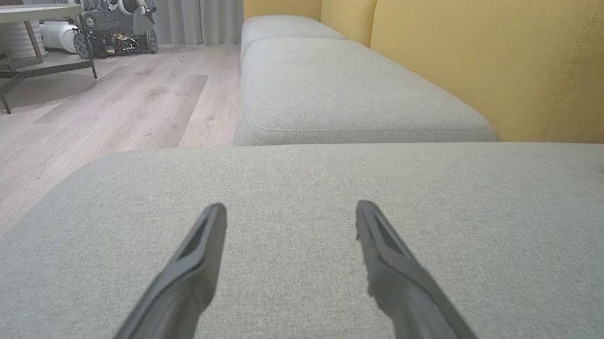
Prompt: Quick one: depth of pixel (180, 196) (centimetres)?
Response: ~35.5 centimetres

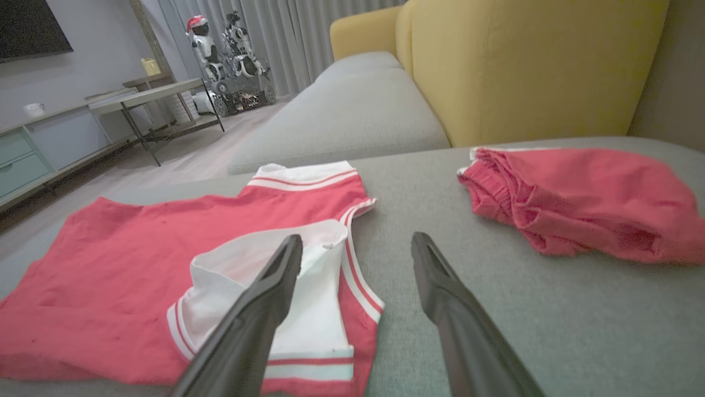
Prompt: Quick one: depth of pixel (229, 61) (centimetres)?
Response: ~311.0 centimetres

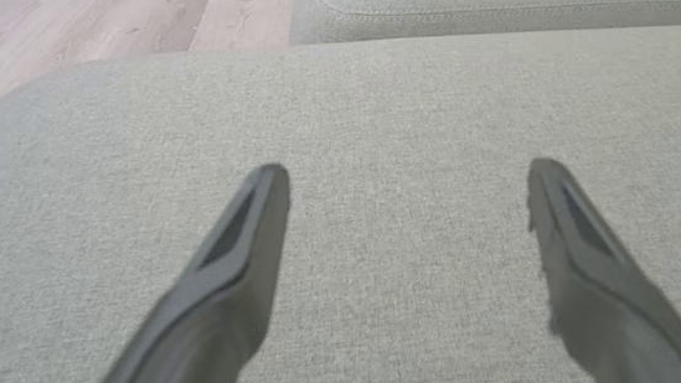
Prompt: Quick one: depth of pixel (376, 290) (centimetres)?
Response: ~26.6 centimetres

